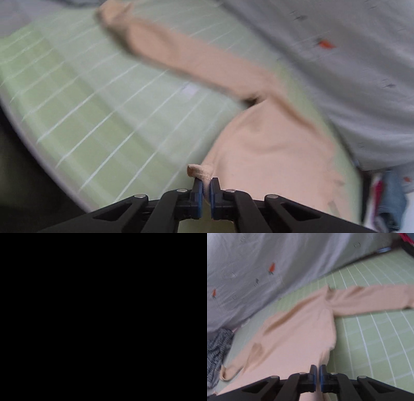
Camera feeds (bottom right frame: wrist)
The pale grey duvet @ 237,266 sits 0.603 m from the camera.
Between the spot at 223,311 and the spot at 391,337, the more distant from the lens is the spot at 223,311.
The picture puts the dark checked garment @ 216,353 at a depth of 0.651 m.
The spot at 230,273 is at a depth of 0.627 m.
